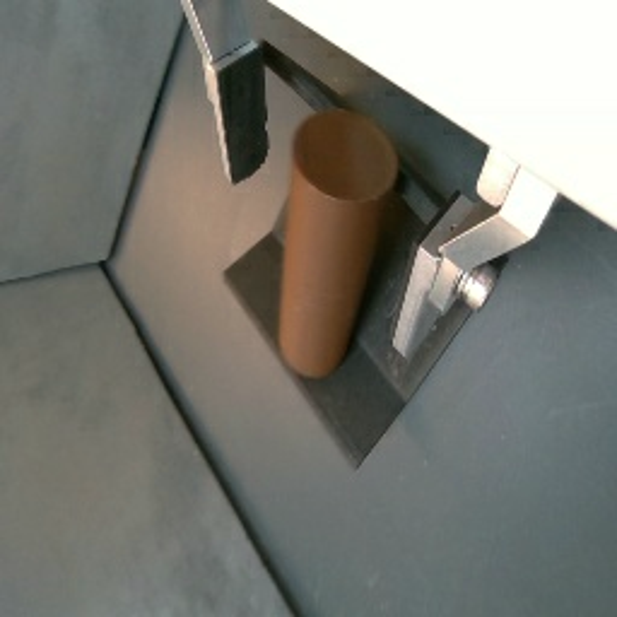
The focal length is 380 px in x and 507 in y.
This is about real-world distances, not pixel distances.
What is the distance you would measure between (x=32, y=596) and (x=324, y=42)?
1.154 ft

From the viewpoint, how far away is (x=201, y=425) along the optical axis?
31.6 cm

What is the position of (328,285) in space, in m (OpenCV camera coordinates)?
(0.012, -0.007, 0.159)

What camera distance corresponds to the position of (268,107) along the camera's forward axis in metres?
0.26

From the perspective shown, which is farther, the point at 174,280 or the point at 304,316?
the point at 174,280

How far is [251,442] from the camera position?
11.30 inches

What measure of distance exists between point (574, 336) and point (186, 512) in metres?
0.27

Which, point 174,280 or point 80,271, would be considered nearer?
point 174,280

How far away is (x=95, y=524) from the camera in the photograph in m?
0.29

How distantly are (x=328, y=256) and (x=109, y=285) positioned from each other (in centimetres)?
29.1

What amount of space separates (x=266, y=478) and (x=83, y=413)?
16.5cm

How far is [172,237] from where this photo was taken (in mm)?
318

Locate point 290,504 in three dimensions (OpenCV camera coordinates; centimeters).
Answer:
(-0.8, 10.7, 27.2)

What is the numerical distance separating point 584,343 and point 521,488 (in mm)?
62

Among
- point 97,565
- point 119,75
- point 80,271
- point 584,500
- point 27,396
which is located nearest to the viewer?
point 584,500

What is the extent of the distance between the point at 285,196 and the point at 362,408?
0.12 m

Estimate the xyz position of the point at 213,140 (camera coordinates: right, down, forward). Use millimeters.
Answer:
(-67, -95, 284)

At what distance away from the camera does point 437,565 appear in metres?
0.22

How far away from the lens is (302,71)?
0.17 meters

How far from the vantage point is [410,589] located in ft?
0.74

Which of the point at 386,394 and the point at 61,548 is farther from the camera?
the point at 61,548

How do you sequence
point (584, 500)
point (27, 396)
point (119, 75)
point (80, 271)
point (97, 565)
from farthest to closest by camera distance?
point (80, 271) → point (27, 396) → point (119, 75) → point (97, 565) → point (584, 500)

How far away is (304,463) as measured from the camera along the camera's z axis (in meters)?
0.26
